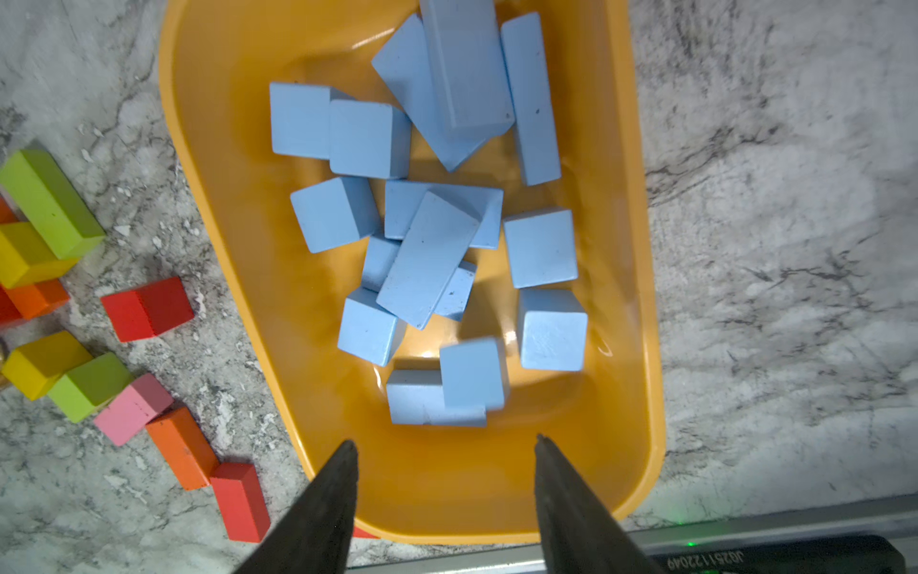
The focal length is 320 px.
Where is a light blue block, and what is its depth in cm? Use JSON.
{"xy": [336, 210], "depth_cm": 15.8}
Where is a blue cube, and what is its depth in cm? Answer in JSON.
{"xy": [371, 128], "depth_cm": 14.4}
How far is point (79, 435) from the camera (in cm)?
28.7
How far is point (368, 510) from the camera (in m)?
0.171
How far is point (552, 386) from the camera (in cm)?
19.6
